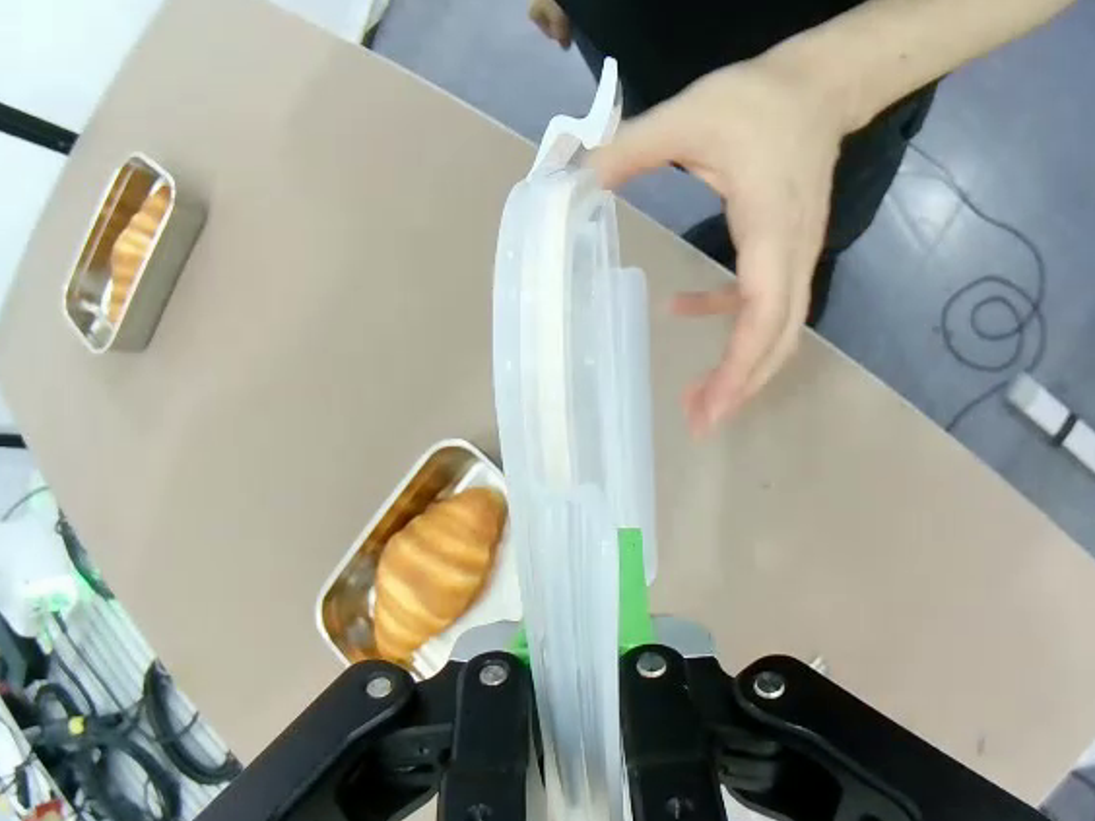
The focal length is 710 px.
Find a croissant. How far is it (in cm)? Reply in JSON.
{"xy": [437, 561], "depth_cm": 45.6}
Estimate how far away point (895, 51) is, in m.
0.282
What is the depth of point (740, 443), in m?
0.449
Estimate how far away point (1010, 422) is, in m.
1.187
